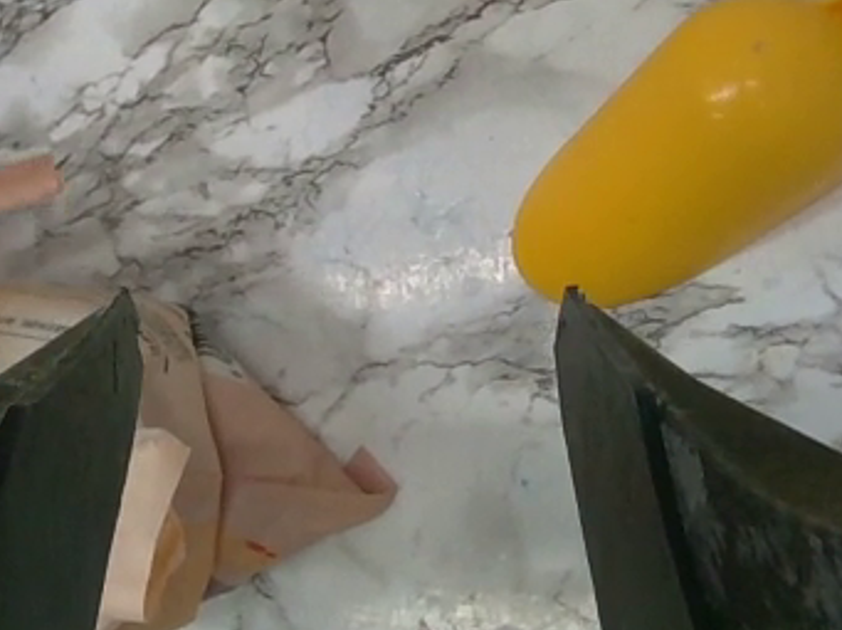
Distance from the claw tips to the scoop seen at (756, 109) is estimated at 14 cm.
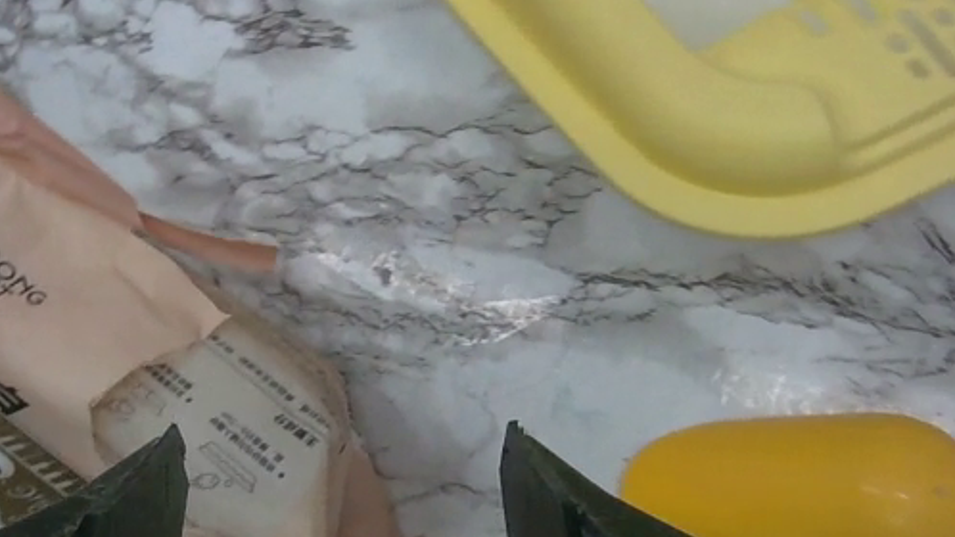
Distance from the claw tips to the yellow-orange scoop seen at (869, 497) is estimated at 19 cm.
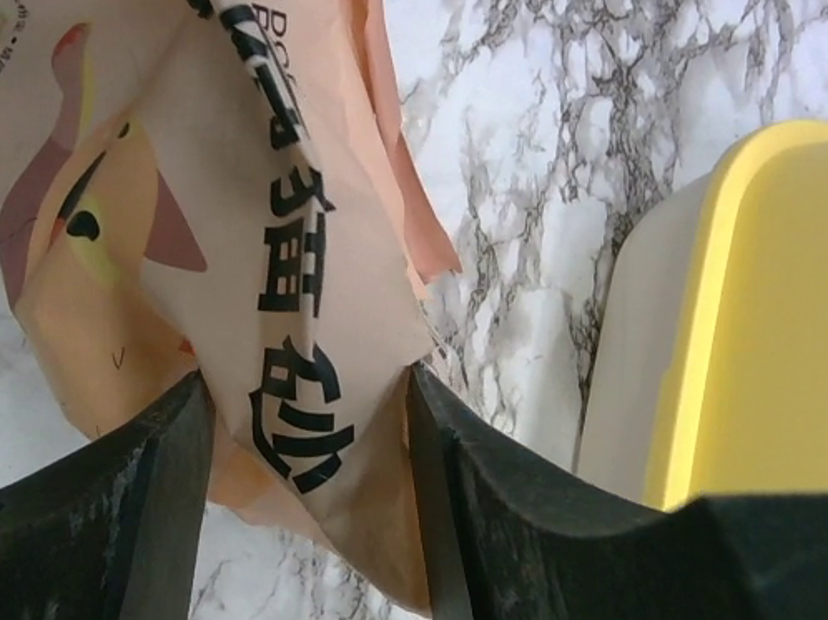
Distance from the claw tips to the bag seen at (205, 198) is estimated at 5 cm.
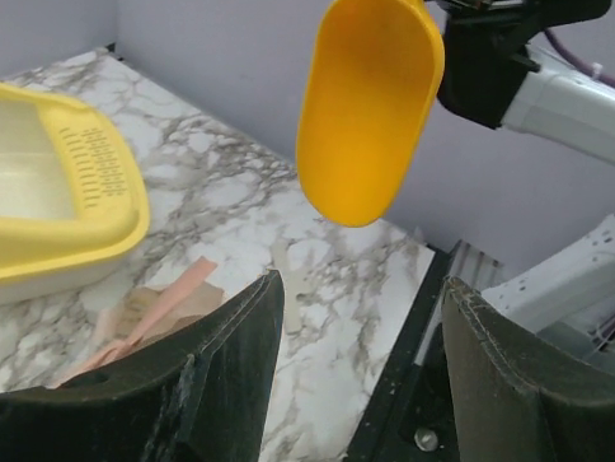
Distance from the claw tips to the yellow-orange scoop seen at (376, 68) is estimated at 12 cm.
